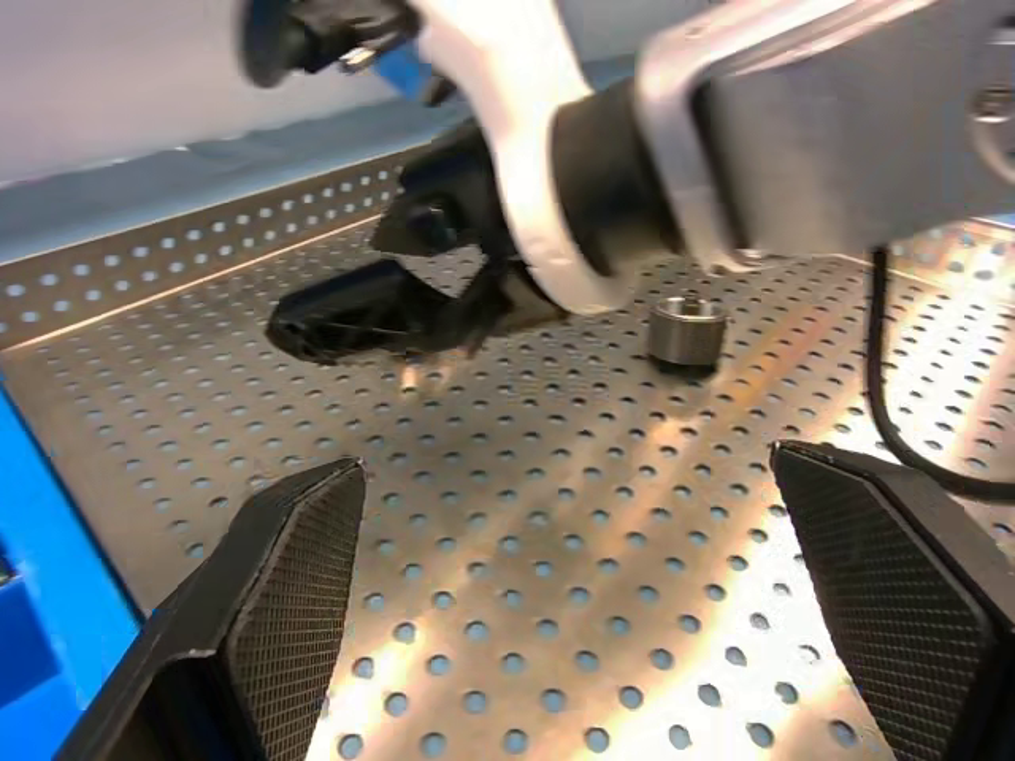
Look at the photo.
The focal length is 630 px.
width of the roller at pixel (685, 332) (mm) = 35
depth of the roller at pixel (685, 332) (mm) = 286
